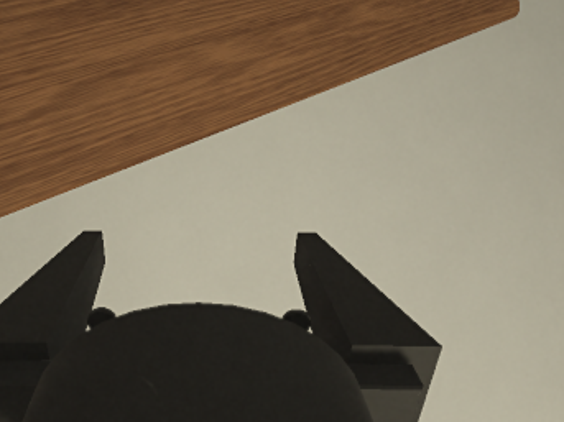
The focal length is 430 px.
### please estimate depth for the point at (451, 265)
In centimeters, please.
Maybe 37 cm.

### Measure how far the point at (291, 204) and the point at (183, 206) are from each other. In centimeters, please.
Around 8 cm.

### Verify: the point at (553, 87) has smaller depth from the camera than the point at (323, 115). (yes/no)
no

